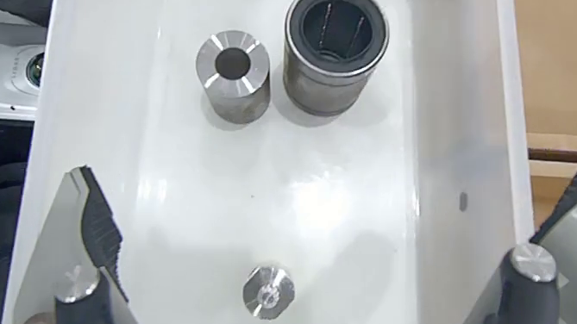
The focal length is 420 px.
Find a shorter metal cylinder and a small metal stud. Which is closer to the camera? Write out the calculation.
Shorter metal cylinder: pixel (234, 78), depth ≈ 22.6 cm
Small metal stud: pixel (269, 294), depth ≈ 19.6 cm
Compare the depths: 19.6 < 22.6
Closer to the camera: small metal stud
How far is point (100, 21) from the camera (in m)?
0.205
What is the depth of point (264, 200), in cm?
25.3
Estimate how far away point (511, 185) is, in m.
0.167
